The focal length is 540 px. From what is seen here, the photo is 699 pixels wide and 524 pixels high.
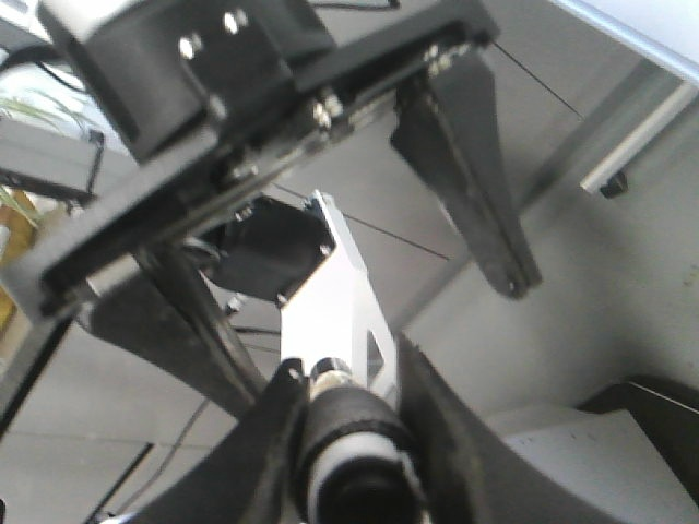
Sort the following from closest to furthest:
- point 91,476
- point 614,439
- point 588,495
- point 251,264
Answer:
point 251,264 → point 588,495 → point 614,439 → point 91,476

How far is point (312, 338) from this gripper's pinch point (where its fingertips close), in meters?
0.382

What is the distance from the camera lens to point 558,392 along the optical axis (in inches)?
40.74

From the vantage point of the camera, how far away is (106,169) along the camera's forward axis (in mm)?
409

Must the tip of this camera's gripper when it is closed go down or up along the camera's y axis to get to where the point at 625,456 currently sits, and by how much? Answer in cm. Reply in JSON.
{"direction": "down", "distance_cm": 25.0}

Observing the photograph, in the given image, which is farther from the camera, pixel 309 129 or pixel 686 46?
pixel 686 46

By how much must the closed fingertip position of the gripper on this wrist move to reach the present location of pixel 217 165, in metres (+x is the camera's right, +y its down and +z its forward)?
(-0.038, -0.055, 0.030)

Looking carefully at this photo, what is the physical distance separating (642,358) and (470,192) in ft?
3.026

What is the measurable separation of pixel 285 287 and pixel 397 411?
435 millimetres

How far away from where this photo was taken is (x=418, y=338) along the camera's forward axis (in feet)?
4.381

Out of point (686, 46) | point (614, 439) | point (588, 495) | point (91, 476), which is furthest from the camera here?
point (91, 476)

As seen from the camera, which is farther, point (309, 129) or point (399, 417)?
point (309, 129)

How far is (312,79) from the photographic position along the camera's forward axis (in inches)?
5.52

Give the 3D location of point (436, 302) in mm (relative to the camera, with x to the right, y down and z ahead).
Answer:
(222, 132, 1320)

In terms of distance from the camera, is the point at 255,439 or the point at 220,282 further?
the point at 220,282

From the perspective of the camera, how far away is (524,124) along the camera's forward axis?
3.459ft

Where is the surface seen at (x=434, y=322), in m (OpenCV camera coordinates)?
(0.215, 0.179, 1.314)

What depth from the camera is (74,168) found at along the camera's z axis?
39.9 centimetres

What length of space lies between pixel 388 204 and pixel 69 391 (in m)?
0.796

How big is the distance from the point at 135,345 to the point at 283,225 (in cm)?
32.2

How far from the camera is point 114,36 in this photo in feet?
0.451

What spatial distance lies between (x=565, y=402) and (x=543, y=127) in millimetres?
533

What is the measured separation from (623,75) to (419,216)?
18.45 inches

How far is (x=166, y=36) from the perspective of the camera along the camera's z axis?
0.131 meters

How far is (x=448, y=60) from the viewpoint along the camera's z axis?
172mm

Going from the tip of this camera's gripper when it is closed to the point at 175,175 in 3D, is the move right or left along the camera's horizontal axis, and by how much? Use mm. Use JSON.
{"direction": "left", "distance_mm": 47}

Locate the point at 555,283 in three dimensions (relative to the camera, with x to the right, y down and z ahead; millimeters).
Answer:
(428, 69, 1106)
